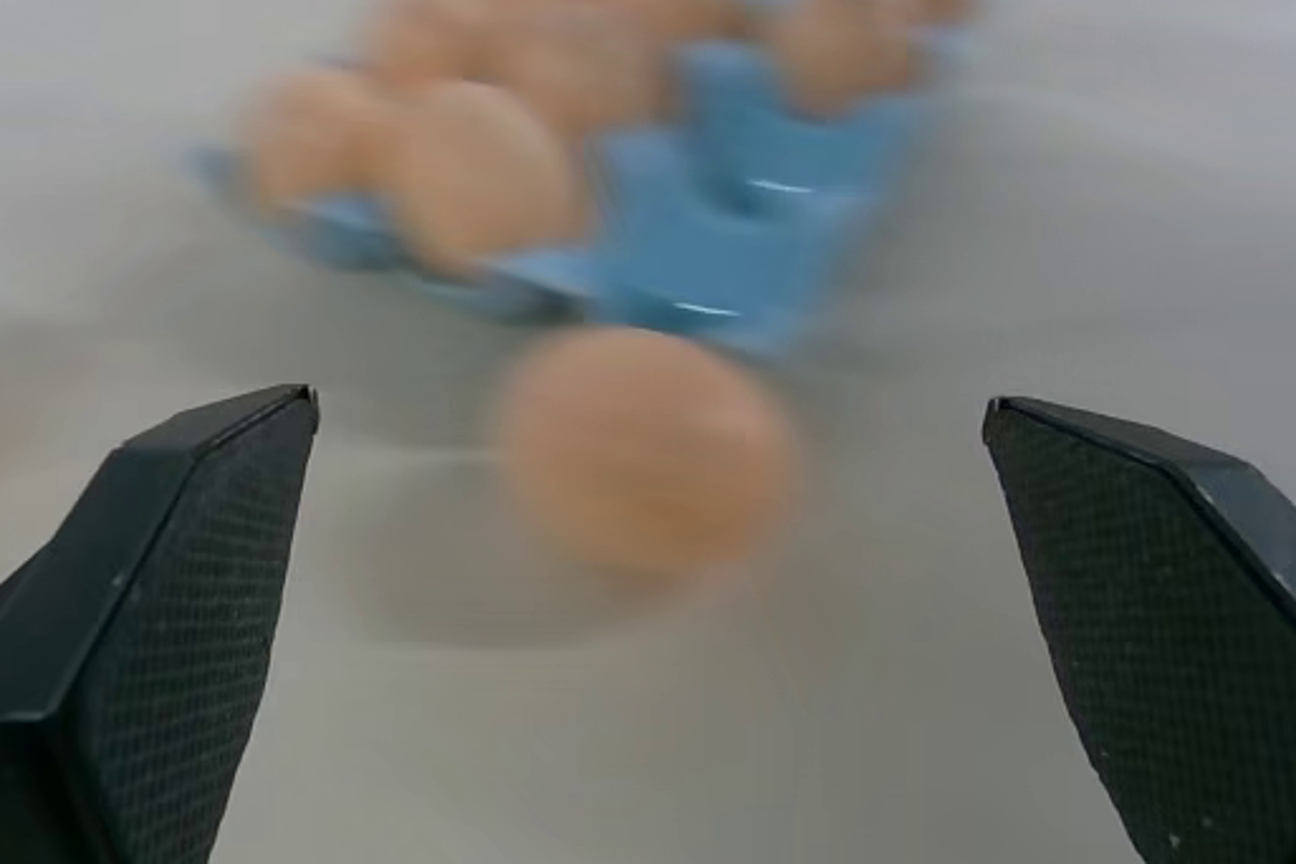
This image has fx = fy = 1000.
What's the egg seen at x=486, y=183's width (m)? 0.041 m
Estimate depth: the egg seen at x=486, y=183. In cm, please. 21.0 cm
